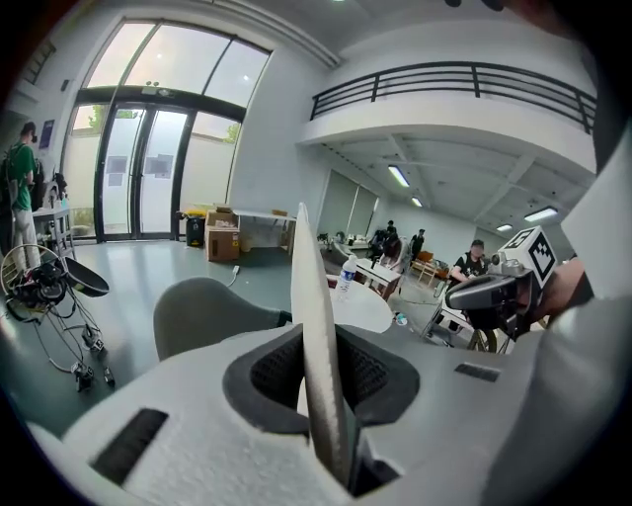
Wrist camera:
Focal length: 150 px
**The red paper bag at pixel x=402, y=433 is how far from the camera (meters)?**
This image doesn't seem to have a red paper bag in it.

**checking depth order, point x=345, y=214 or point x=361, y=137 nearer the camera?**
point x=361, y=137

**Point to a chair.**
x=201, y=311

